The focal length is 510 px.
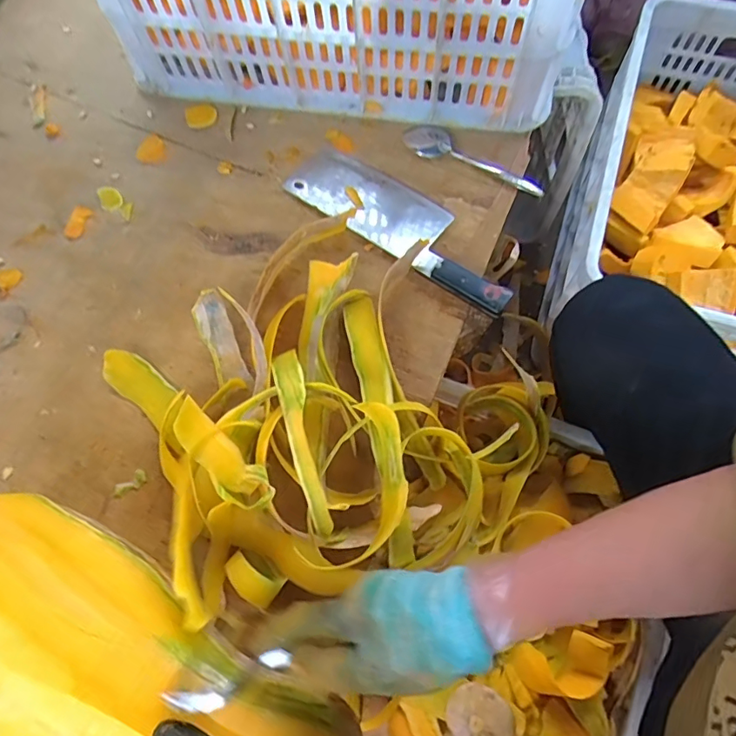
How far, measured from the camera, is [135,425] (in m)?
0.478

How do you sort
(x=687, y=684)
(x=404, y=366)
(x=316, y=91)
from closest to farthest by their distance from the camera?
(x=687, y=684)
(x=404, y=366)
(x=316, y=91)

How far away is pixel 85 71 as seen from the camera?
22.73 inches

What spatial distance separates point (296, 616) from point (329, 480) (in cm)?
14.7

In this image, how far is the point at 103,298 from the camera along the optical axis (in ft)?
1.696

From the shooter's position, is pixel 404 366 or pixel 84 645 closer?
pixel 84 645

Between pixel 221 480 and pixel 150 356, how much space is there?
163 millimetres

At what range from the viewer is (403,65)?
0.495m

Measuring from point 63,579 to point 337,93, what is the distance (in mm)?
501

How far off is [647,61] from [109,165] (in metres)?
0.677

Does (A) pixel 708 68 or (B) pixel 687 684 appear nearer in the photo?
(B) pixel 687 684

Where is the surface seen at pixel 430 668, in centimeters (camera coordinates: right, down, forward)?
(3.5, 16.7, 28.3)

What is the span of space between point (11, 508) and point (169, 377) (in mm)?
171

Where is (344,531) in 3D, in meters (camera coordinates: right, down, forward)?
(-0.019, 0.138, 0.431)

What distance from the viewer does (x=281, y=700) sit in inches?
13.08

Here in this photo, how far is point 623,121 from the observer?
0.600 metres

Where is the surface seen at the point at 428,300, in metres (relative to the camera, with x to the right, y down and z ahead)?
(0.060, -0.066, 0.503)

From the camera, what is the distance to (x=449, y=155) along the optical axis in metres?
0.543

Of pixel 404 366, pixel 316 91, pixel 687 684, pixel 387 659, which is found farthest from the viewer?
pixel 316 91

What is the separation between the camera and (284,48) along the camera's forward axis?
0.497m

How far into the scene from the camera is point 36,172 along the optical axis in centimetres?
56.1

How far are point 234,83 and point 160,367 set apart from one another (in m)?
0.315

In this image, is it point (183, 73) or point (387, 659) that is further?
point (183, 73)
